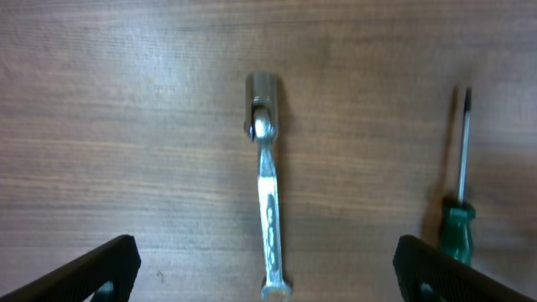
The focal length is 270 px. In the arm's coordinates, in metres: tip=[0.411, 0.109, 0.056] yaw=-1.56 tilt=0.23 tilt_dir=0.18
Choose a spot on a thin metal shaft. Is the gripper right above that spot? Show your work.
Thin metal shaft: at (468, 89)
Spot straight below the gripper: (271, 194)
Error right in the picture ≈ 0.106 m
Error up in the picture ≈ 0.056 m
Picture right, in the arm's axes = (cos(yaw), sin(yaw)) = (cos(-1.56), sin(-1.56)) = (0.011, -1.000)
Picture up, in the arm's axes = (-sin(yaw), cos(yaw)) = (1.000, 0.011)
Move = error right × picture right + error up × picture up = 0.106 × (0.011, -1.000) + 0.056 × (1.000, 0.011) = (0.057, -0.105) m
Goal = tip + move = (0.411, 0.109) + (0.057, -0.105) = (0.468, 0.004) m
Length of the move = √(0.057² + (-0.105)²) = 0.119 m
Lined up (within 0.02 m)? 0.119 ≥ 0.02, so no
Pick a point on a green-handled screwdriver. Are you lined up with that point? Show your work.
Green-handled screwdriver: at (457, 210)
Spot straight below the gripper: (271, 194)
Error right in the picture ≈ 0.105 m
Error up in the picture ≈ -0.011 m
Picture right, in the arm's axes = (cos(yaw), sin(yaw)) = (cos(-1.56), sin(-1.56)) = (0.011, -1.000)
Picture up, in the arm's axes = (-sin(yaw), cos(yaw)) = (1.000, 0.011)
Move = error right × picture right + error up × picture up = 0.105 × (0.011, -1.000) + (-0.011) × (1.000, 0.011) = (-0.010, -0.105) m
Goal = tip + move = (0.411, 0.109) + (-0.010, -0.105) = (0.401, 0.004) m
Length of the move = √((-0.010)² + (-0.105)²) = 0.105 m
Lined up (within 0.02 m)? 0.105 ≥ 0.02, so no
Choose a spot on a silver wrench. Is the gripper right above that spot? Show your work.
Silver wrench: at (262, 88)
Spot straight below the gripper: (271, 194)
Error right in the picture ≈ -0.005 m
Error up in the picture ≈ 0.054 m
Picture right, in the arm's axes = (cos(yaw), sin(yaw)) = (cos(-1.56), sin(-1.56)) = (0.011, -1.000)
Picture up, in the arm's axes = (-sin(yaw), cos(yaw)) = (1.000, 0.011)
Move = error right × picture right + error up × picture up = -0.005 × (0.011, -1.000) + 0.054 × (1.000, 0.011) = (0.054, 0.006) m
Goal = tip + move = (0.411, 0.109) + (0.054, 0.006) = (0.465, 0.115) m
Length of the move = √(0.054² + 0.006²) = 0.054 m
Lined up (within 0.02 m)? 0.054 ≥ 0.02, so no
